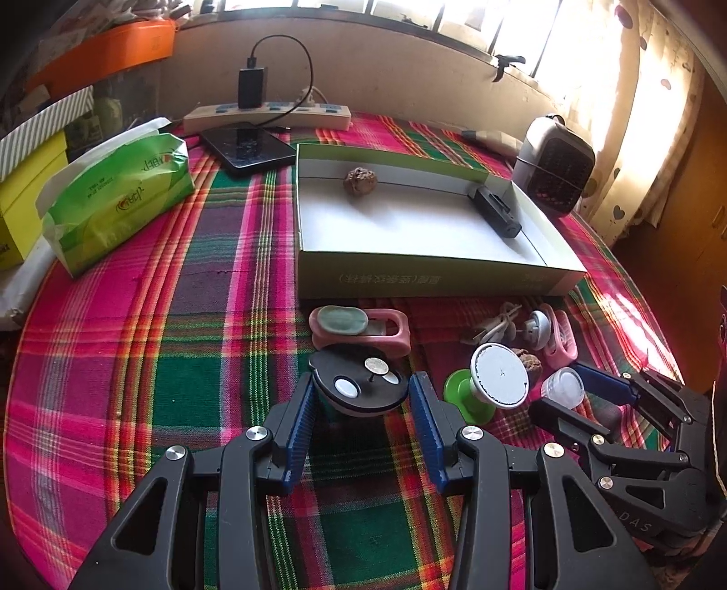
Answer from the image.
How far away does the spot at pixel [345, 286] sit from the point where this was shot (millimetres)?
Answer:
Approx. 148 mm.
Please identify which of the walnut at [359, 181] and the black disc at [359, 378] is nearest the camera.
Answer:
The black disc.
Is it the case that the power strip at [265, 114] is closer to the camera than the green-walled white box at [436, 273]?
Answer:
No.
how far is it the black disc at [359, 378] to the small white jar at [563, 385]
(in millimetres)
Answer:
Approx. 126 mm.
What's the straight distance from the green-walled white box at [436, 273] over to the pink holder at [356, 345] (millimetres)?
Answer:
Approx. 64 mm.
